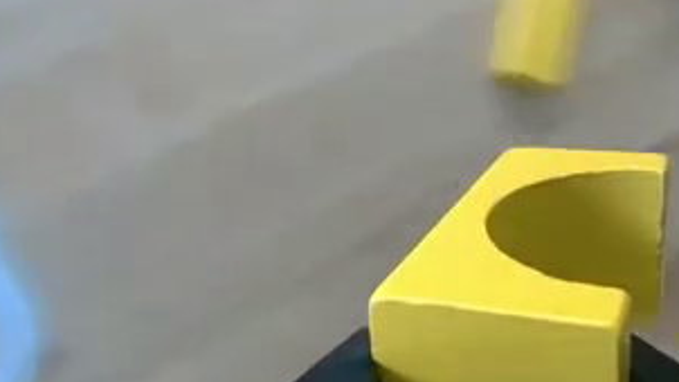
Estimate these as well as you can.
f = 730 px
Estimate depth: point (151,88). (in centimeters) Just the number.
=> 28.2
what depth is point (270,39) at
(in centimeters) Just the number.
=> 29.3
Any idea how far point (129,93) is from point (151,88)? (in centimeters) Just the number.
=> 0.8
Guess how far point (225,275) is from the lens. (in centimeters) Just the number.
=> 27.6
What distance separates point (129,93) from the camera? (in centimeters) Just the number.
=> 28.0
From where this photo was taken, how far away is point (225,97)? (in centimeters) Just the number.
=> 28.6
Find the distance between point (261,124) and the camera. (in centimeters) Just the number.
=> 28.7
